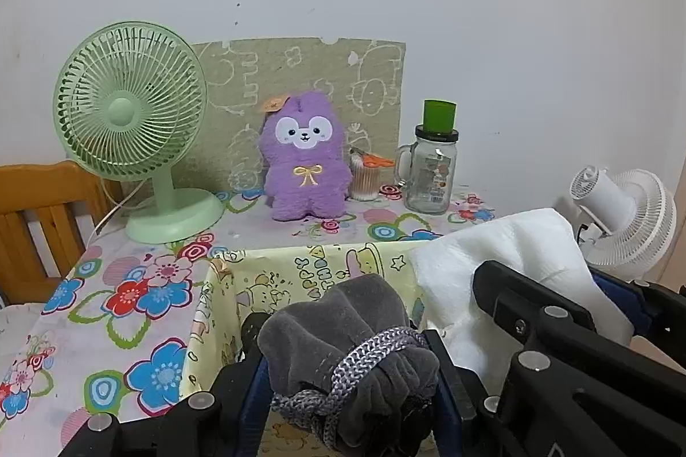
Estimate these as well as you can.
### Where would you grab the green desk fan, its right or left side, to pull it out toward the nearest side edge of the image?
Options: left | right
left

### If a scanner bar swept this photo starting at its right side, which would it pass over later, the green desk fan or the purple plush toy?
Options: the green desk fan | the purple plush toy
the green desk fan

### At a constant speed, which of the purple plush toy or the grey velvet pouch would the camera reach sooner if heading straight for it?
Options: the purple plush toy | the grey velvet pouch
the grey velvet pouch

